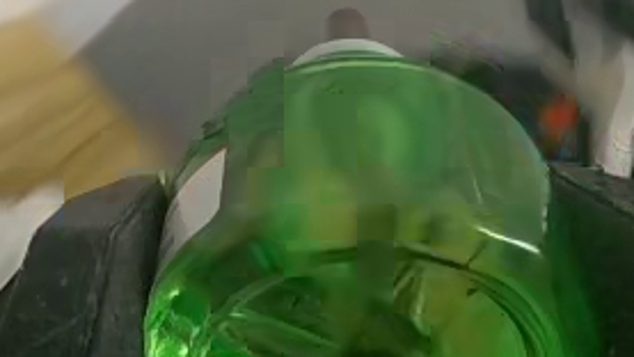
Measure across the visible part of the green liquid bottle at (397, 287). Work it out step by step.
Real span ≈ 4.1 cm
Endpoints: (163, 239), (591, 327)
Apparent span = sqrt((591 - 163)^2 + (327 - 239)^2) = 437 px
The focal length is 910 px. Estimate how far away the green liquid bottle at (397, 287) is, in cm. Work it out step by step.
Distance from the camera = focal length * real span / apparent span = 910 * 4.1 / 437 = 8.5 cm
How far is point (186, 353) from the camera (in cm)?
8.7
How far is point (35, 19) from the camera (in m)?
0.61
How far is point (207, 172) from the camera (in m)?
0.09
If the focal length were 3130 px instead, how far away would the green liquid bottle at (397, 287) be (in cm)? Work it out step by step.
Distance from the camera = focal length * real span / apparent span = 3130 * 4.1 / 437 = 29.4 cm
